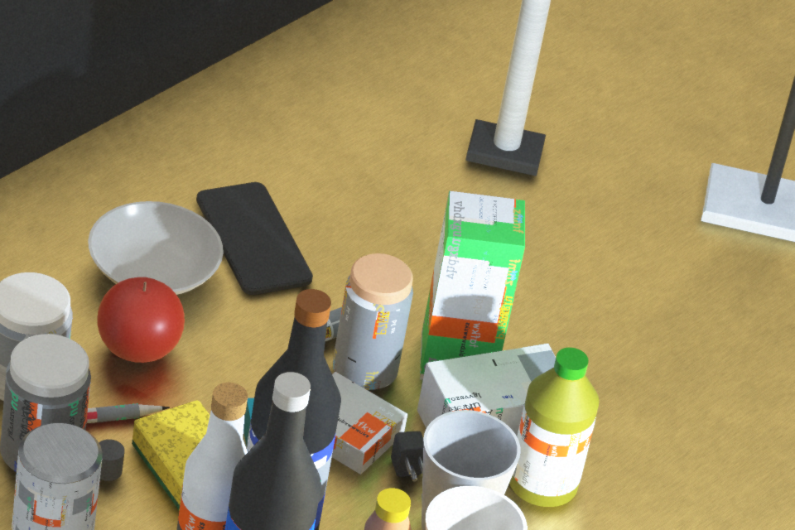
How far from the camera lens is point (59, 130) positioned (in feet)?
11.79

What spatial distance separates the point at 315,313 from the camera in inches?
112.44

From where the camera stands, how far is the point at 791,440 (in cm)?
325.8

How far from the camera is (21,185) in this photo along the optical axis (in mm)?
3379

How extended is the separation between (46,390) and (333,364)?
34.3 cm

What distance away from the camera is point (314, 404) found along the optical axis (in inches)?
114.63

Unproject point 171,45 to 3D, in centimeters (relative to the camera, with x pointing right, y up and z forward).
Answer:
(-24.8, 24.0, 366.4)

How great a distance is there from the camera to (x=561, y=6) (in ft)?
12.22

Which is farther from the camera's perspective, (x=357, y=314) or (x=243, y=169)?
(x=243, y=169)

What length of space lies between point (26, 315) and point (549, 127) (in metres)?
0.72

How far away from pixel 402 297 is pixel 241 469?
36.3 cm

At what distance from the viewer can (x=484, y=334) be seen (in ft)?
10.52

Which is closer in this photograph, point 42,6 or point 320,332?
point 320,332

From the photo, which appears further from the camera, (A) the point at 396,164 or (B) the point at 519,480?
(A) the point at 396,164

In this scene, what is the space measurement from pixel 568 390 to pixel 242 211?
47.7 cm

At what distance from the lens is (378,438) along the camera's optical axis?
3141 mm

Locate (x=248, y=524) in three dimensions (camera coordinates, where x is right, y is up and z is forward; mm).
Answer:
(-127, -221, 2855)
